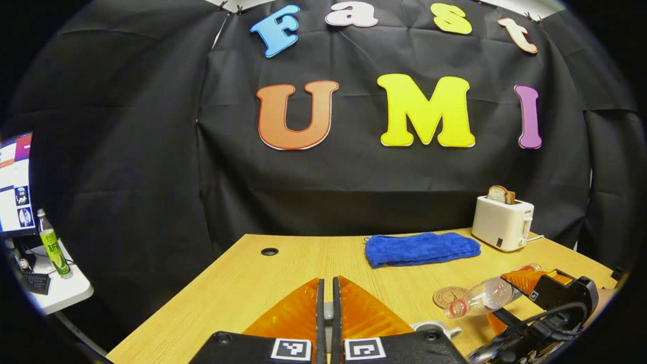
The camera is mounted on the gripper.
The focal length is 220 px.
What distance separates the point at (x=417, y=50) from the camera? Report lengths in cm. Number only. -> 63.7
Of the two, the point at (x=348, y=52) and the point at (x=154, y=208), which is closest to the camera? -> point at (x=154, y=208)
Checking: how far is the point at (x=233, y=236) from my camera right now? Report lengths in cm. Number only. -> 78.9
what is distance between the point at (x=154, y=208) and the point at (x=233, y=236)
Report lengths in cm. Number only. -> 34.1
Could you estimate how far the point at (x=248, y=129) is from the camera? Report lengths in cm. Number only. -> 74.5
How far does the camera sit from the point at (x=300, y=226)? Report lengths in cm. Number only. -> 74.4
